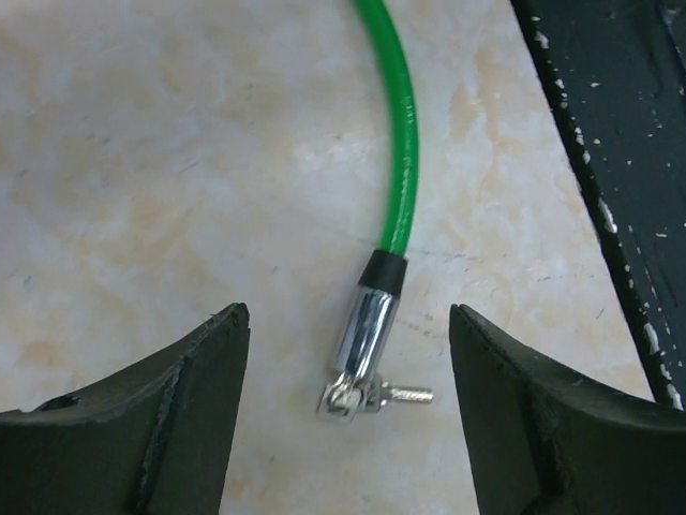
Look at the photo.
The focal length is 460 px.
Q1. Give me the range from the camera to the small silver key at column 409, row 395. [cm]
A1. 22.3

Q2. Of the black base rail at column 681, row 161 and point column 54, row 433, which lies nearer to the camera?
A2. point column 54, row 433

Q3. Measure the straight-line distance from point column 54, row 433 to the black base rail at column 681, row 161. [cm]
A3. 27.7

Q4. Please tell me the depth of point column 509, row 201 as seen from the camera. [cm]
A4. 22.9

